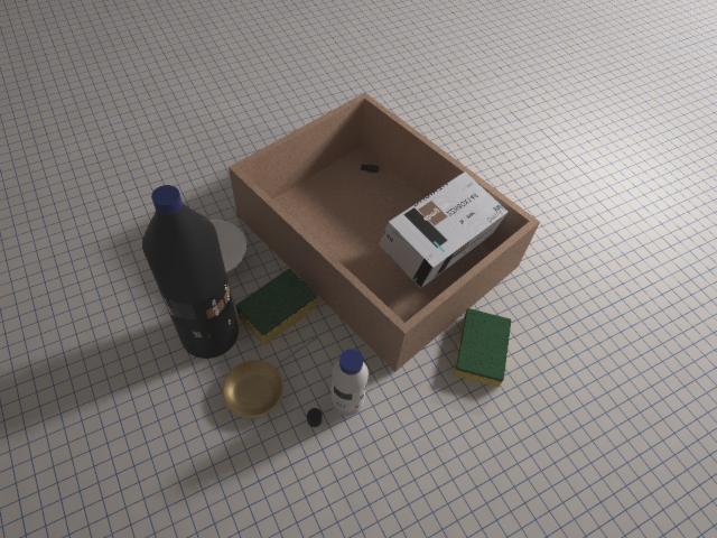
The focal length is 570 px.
1. How far is the point at (x=305, y=266) from me, looking through this camera, in centimeters?
Approx. 90.2 centimeters.
2. Camera-to-bowl near (x=252, y=389) range, in centimeters?
Approx. 82.7 centimeters.
3. How far is it from the point at (x=157, y=261) over to the sponge near (x=277, y=306), in centimeters?
Approx. 24.2 centimeters.
4. Estimate the true distance between the box near (x=441, y=229) and the bottle near (x=348, y=382). Answer in centimeters.
Approx. 26.0 centimeters.
5. What is the depth value of the box near (x=441, y=229), in centimeters?
Approx. 82.7 centimeters.
6. Say how much deeper the point at (x=337, y=155) sits than the bottle near (x=348, y=382). Answer in centimeters.
Approx. 35.9 centimeters.
7. Could you tell me how far apart the point at (x=337, y=155) and the bowl near (x=252, y=389) really are, in centimeters?
Approx. 48.7 centimeters.
8. farther from camera: the point at (x=711, y=104) or the sponge near (x=277, y=306)?
The point at (x=711, y=104).
